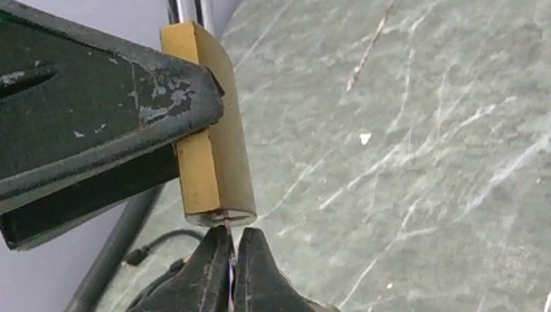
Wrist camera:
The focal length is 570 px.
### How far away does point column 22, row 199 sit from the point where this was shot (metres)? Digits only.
0.115

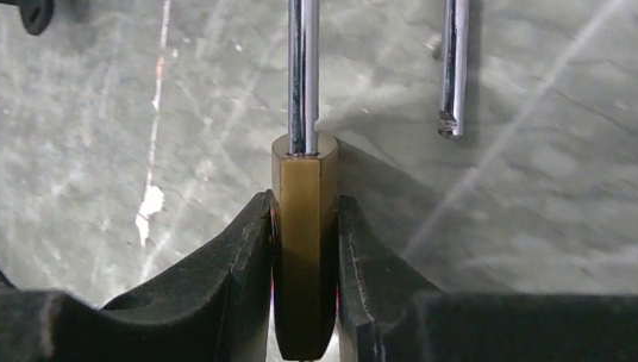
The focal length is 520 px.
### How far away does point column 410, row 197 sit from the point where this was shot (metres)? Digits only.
0.146

